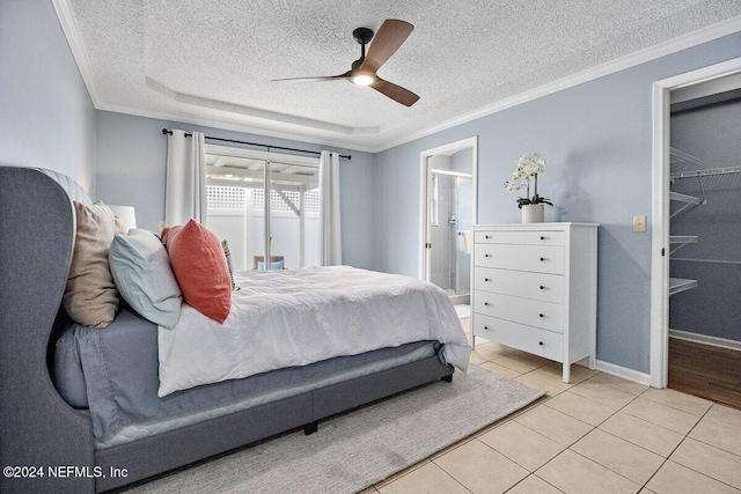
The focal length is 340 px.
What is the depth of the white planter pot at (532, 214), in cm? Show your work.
Opposite edges: (521, 213), (544, 213)
Physical size ≈ 19.7 cm
Size in the image = 544 - 521 = 23 px
Depth = focal length * physical size / size in the image = 340 * 19.7 / 23 = 291.2 cm
